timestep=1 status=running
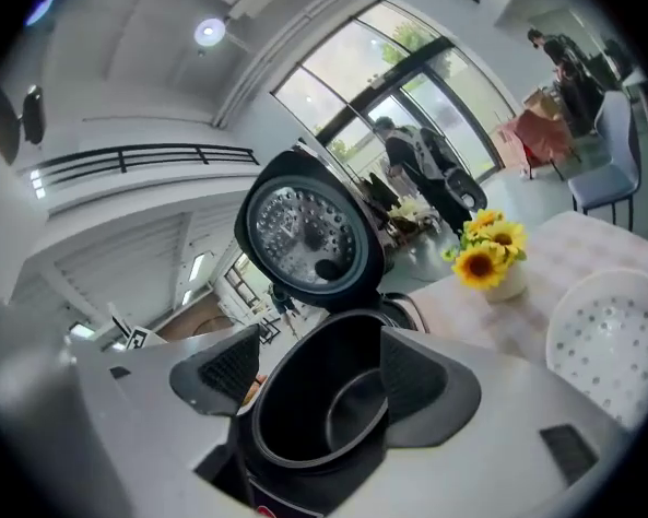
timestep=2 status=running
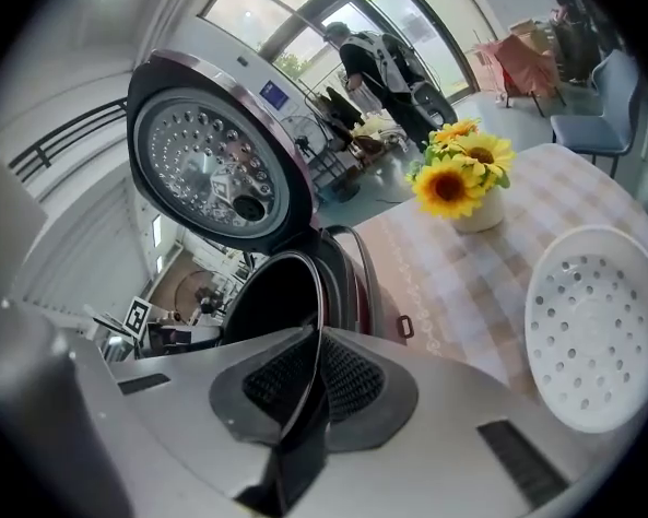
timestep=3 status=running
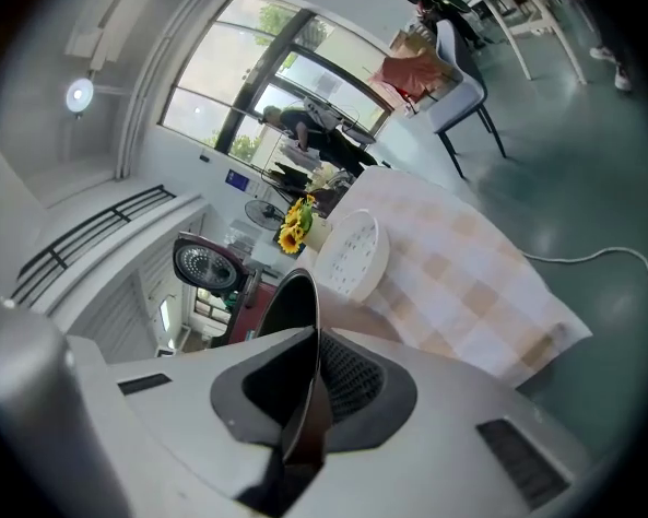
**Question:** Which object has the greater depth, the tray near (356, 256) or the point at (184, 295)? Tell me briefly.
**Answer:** The point at (184, 295), I'd say.

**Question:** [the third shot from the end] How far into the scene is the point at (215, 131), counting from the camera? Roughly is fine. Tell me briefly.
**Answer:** I'd say 2.7 m.

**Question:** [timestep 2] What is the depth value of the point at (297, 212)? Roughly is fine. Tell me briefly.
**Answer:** It's about 0.2 m away.

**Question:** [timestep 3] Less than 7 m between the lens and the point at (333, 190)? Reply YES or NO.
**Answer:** YES.

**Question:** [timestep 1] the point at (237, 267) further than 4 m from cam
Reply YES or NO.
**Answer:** YES.

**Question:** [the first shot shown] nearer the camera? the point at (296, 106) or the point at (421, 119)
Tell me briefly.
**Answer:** The point at (421, 119), I think.

